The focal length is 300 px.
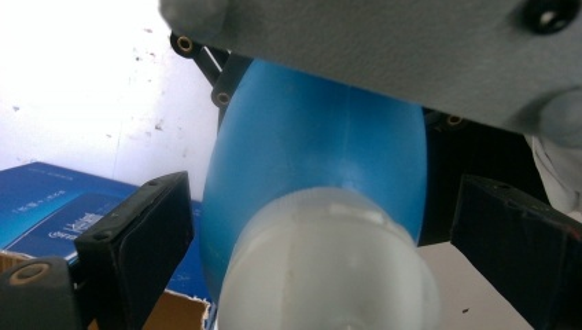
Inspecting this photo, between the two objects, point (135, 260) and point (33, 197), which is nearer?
point (135, 260)

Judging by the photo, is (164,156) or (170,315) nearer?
(170,315)

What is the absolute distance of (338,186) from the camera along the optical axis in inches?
2.52

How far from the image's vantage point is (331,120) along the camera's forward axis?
0.07 m

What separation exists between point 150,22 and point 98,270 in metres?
0.33

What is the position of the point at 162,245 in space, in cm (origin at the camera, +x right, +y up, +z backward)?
(-3.5, -2.2, -8.1)

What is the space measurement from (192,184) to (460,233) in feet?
1.05

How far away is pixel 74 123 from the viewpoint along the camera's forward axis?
0.34 meters

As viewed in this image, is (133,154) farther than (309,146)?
Yes

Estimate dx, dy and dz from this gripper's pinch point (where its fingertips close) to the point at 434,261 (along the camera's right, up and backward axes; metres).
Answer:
(0.560, -0.377, -1.067)

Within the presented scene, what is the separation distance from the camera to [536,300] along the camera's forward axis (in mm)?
68

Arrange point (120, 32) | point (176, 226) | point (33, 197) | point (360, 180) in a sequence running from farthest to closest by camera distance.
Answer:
point (120, 32), point (33, 197), point (176, 226), point (360, 180)

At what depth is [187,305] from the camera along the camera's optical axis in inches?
12.45

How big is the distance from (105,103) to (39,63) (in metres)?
0.08

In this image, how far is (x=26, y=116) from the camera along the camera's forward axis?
13.16 inches

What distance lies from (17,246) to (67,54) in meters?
0.21

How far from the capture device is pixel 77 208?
0.903 feet

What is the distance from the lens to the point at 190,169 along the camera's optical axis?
35.6 cm

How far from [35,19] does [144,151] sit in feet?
0.56

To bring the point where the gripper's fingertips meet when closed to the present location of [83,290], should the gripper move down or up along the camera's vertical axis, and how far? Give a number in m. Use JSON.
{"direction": "down", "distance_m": 0.017}

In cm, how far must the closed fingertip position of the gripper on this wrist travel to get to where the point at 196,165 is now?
27.1

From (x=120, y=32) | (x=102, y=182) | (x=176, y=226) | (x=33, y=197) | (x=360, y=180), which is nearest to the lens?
(x=360, y=180)

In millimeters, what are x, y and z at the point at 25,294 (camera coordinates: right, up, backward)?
(-47, -23, -52)

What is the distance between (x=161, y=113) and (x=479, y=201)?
1.091 feet

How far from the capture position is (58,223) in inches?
9.66

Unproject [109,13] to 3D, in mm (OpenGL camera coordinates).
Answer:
(-192, 161, -312)

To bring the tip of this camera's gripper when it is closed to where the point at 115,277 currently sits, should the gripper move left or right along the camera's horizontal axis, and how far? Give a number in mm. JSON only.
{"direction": "left", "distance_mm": 46}
